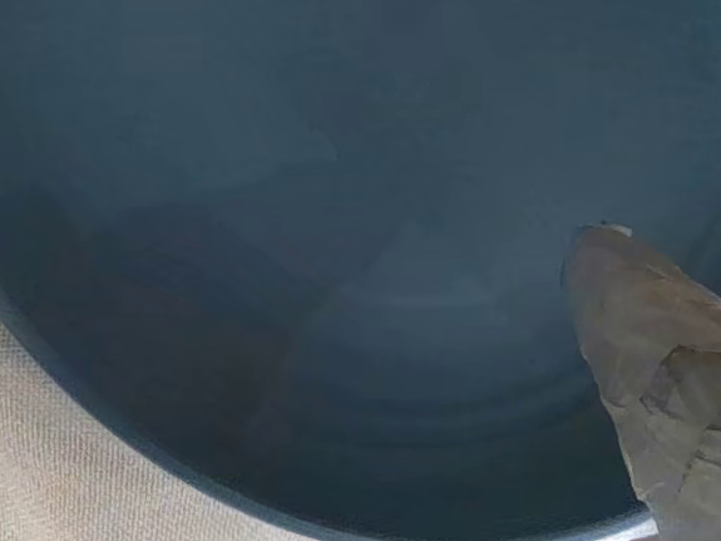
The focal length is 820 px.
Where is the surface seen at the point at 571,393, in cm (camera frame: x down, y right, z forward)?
(2.3, 3.8, 16.2)

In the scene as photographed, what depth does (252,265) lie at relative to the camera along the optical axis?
0.15 meters

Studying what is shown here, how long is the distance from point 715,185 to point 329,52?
0.288 ft

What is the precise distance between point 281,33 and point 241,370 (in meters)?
0.06

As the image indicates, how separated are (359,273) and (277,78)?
0.130 ft

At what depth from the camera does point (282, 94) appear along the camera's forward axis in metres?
0.15

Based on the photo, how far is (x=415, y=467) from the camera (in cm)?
14.4

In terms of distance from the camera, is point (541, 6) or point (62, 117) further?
point (541, 6)

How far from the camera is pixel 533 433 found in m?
0.16

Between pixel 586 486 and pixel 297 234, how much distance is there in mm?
67

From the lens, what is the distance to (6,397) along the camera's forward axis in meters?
0.14

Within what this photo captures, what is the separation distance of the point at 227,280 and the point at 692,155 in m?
0.10

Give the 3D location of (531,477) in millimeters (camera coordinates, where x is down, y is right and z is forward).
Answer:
(36, 29, 148)

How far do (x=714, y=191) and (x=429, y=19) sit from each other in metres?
0.07

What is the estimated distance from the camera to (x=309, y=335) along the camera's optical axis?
5.96 inches

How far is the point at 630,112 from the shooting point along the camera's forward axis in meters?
0.18

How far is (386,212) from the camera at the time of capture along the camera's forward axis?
162 mm

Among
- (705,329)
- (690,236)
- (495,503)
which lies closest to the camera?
(705,329)

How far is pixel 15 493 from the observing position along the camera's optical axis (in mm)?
143

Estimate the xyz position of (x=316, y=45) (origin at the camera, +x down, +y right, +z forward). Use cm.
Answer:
(-4.2, -0.9, 15.4)

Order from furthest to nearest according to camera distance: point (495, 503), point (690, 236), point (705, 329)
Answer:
point (690, 236) > point (495, 503) > point (705, 329)

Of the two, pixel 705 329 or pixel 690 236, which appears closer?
pixel 705 329

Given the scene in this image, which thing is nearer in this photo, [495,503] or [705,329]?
[705,329]
